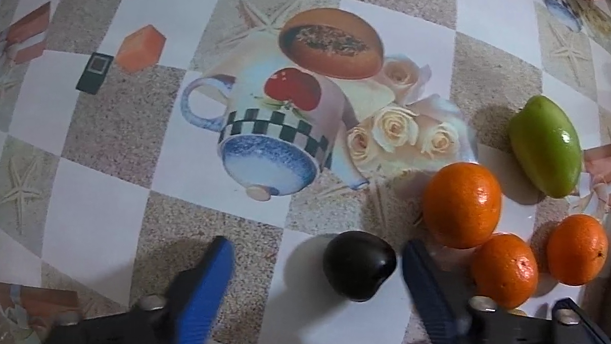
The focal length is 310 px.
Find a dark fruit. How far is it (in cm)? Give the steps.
Pixel: (359, 273)
Edges: (334, 290), (378, 236)
Apparent size = √((378 - 334)² + (290 - 236)²) = 70 px
True size ≈ 2.7 cm
Distance from the camera = focal length × true size / apparent size = 310 × 2.7 / 70 = 12.0 cm
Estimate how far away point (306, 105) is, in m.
0.141
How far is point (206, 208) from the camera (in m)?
0.131
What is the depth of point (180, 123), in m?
0.136
